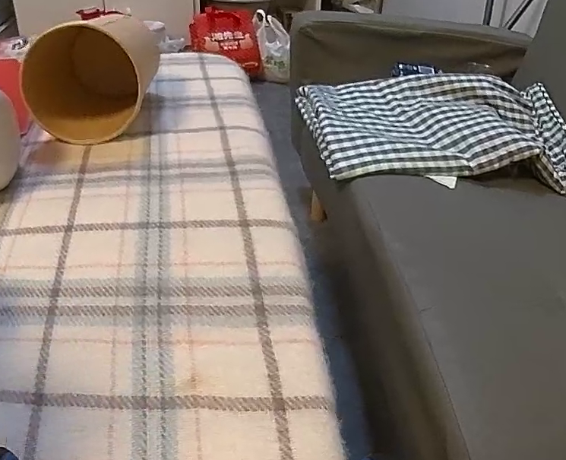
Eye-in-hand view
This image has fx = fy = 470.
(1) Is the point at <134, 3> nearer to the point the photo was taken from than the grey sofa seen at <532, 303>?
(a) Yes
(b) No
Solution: (b) No
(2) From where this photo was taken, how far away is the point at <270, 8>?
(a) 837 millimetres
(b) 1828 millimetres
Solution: (b) 1828 millimetres
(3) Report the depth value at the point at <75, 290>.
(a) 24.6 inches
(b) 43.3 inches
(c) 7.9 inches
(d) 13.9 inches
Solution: (c) 7.9 inches
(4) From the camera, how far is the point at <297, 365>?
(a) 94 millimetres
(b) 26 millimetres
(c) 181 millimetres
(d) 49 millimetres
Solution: (c) 181 millimetres
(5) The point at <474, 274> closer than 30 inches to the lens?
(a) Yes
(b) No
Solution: (a) Yes
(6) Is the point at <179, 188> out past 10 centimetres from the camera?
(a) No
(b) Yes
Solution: (b) Yes
